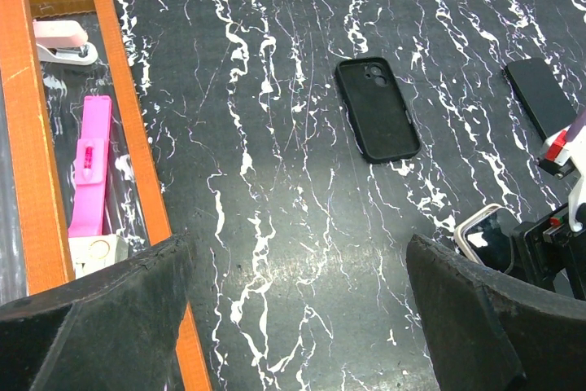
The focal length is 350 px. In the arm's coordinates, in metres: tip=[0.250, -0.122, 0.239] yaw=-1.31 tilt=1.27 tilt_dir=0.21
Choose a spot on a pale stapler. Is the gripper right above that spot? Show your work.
Pale stapler: pixel (63, 42)
Going straight down, the gripper lands at: (264, 300)
Gap right in the image: about -0.224 m
Gap up in the image: about 0.247 m
Image right, in the arm's axes = (cos(yaw), sin(yaw)) = (cos(-1.31), sin(-1.31)) = (0.258, -0.966)
Image up, in the arm's axes = (-sin(yaw), cos(yaw)) = (0.966, 0.258)
Move = gap right * image right + gap up * image up = -0.224 * (0.258, -0.966) + 0.247 * (0.966, 0.258) = (0.181, 0.280) m
New position = tip + move = (0.250, -0.122) + (0.181, 0.280) = (0.431, 0.158) m
Length of the move = sqrt(0.181^2 + 0.280^2) = 0.333 m
Lined up (within 0.02 m)? 0.333 >= 0.02, so no
